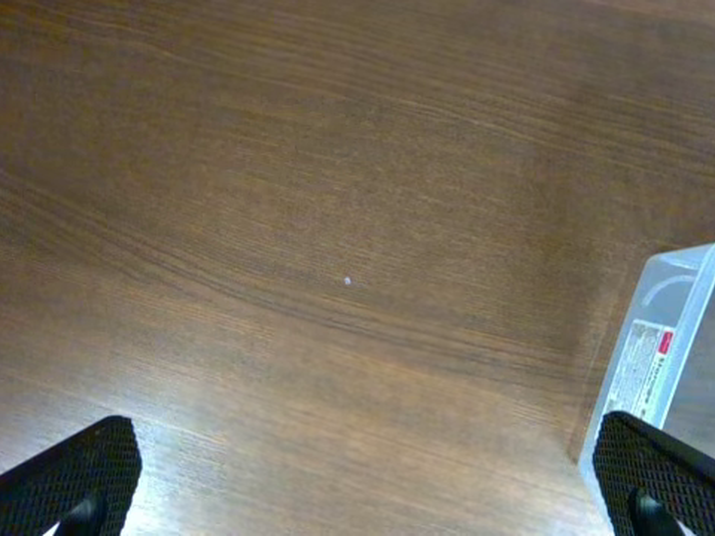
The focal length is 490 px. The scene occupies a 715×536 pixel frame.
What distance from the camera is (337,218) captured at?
1.162 ft

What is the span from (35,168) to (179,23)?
16.3 cm

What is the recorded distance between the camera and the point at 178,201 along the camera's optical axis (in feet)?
1.218

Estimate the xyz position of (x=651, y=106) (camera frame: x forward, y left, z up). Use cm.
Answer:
(32.5, -20.2, 11.1)

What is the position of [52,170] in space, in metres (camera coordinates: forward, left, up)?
(0.386, 0.240, 0.077)

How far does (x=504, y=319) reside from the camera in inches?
13.31

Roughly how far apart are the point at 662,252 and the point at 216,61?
349 millimetres

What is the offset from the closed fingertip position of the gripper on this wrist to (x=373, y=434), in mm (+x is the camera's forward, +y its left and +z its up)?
(256, -10, -87)

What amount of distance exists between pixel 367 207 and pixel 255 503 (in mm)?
237

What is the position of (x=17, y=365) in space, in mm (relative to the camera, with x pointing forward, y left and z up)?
(390, 272, -78)

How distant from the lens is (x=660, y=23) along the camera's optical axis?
0.325m

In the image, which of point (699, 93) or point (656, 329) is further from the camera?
point (699, 93)

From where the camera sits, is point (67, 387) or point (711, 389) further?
point (67, 387)

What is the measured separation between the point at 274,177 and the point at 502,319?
0.194 meters

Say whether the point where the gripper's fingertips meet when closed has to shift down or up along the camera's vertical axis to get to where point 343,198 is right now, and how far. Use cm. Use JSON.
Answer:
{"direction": "up", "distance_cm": 8.4}

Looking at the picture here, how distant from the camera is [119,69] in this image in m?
0.378

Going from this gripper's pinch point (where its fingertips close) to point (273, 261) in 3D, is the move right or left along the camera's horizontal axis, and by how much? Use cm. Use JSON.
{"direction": "left", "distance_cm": 6.4}

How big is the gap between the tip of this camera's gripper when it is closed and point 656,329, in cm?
23.6

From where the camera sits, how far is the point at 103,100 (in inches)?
14.96

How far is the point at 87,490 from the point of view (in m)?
0.080

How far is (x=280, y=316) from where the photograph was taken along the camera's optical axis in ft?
1.182

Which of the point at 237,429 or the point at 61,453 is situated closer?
the point at 61,453

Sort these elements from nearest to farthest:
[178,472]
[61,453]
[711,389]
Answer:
[61,453] < [711,389] < [178,472]

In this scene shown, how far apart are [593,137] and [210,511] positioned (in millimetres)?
392

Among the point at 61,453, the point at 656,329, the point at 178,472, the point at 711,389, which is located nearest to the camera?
the point at 61,453

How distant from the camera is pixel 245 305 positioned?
36.4cm

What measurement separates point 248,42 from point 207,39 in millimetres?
32
